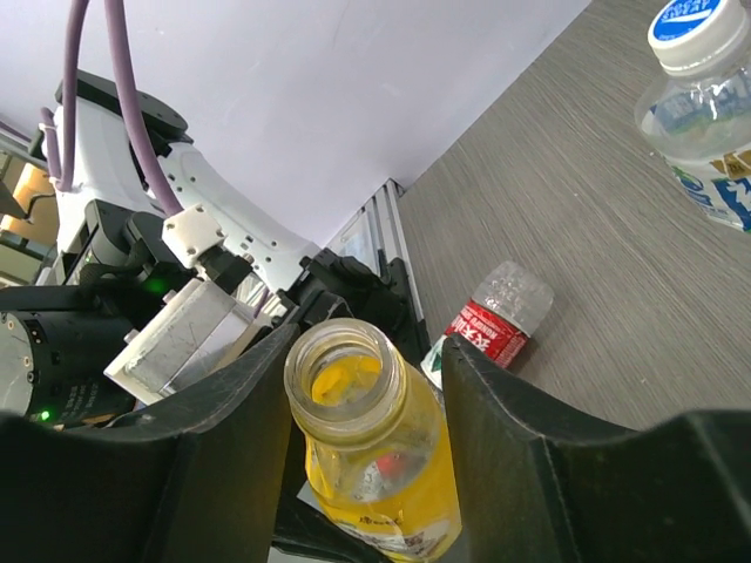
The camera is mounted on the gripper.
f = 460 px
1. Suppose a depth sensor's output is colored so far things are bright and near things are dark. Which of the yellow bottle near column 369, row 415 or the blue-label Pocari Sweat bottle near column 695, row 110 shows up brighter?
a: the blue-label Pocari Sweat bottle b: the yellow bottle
a
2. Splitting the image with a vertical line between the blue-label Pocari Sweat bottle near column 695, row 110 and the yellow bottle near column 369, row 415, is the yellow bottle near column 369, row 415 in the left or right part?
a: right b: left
b
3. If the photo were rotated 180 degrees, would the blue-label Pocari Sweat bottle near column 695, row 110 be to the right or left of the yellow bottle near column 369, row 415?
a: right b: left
b
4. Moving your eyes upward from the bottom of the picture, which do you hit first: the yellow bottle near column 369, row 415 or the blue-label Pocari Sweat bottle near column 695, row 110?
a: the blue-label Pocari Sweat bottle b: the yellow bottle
b
